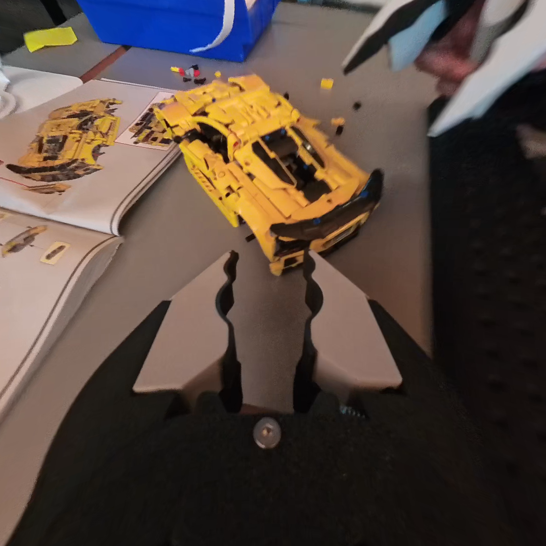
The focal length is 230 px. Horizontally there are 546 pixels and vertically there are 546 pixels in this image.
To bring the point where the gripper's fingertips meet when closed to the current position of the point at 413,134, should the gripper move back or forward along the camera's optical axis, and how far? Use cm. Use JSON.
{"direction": "forward", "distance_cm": 14.9}

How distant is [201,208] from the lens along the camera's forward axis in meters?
0.24

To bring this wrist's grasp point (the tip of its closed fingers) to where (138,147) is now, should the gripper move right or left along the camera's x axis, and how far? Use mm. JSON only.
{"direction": "left", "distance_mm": 159}

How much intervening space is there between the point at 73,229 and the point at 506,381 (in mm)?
362

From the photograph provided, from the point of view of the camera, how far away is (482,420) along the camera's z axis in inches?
5.61

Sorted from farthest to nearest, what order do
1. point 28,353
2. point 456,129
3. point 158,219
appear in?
point 456,129
point 158,219
point 28,353

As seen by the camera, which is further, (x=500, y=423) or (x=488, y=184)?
(x=488, y=184)

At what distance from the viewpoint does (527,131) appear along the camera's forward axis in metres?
0.31

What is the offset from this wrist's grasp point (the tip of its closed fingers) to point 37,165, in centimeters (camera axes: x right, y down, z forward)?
(-24.4, -9.7, 8.4)

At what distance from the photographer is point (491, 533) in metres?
0.04

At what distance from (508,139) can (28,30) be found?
329.2 centimetres

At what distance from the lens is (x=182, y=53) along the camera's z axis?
0.39 m

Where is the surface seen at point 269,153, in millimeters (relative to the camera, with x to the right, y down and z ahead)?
(-3, -96, 184)

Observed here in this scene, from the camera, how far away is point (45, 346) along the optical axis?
170mm

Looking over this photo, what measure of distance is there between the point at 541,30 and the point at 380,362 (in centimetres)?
19.6

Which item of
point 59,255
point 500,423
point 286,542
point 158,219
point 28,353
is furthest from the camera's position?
point 158,219

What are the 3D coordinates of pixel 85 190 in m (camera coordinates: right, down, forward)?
(-0.188, -0.082, 0.229)

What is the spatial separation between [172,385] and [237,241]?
170 millimetres

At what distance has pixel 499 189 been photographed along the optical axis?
9.05 inches

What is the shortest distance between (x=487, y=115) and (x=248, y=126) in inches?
12.58

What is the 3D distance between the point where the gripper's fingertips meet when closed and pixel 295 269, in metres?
0.06

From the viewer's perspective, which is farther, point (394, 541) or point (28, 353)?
point (28, 353)

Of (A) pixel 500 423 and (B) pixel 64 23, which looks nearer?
(A) pixel 500 423

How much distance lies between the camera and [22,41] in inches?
69.34

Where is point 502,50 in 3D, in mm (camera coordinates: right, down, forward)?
(126, -122, 126)

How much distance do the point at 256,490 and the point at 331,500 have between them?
1.3 centimetres

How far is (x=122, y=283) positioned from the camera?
0.20 metres
